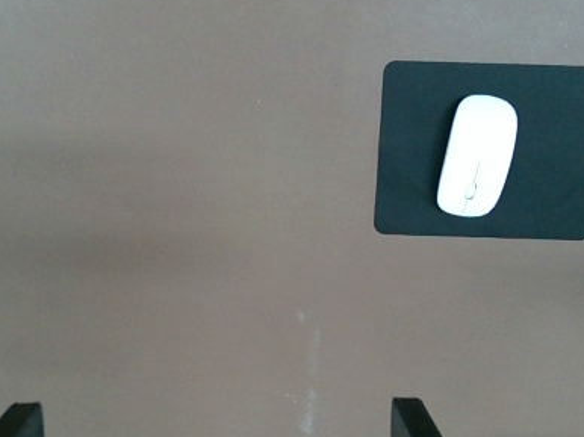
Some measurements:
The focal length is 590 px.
Does aligning the hand with the mouse @ (480, 153) involve moving right? Reply YES or NO.
Answer:
YES
Along the hand's up/down axis, how far is the mouse @ (480, 153) from the gripper's pointing line? (in centimeters) Reply in plain English.
Answer:
A correction of 6.3 centimeters up.
How far past the fingertips, in the pointing direction, is the mouse @ (480, 153)? (in centimeters) Reply in plain English.
Answer:
Roughly 36.9 centimeters.
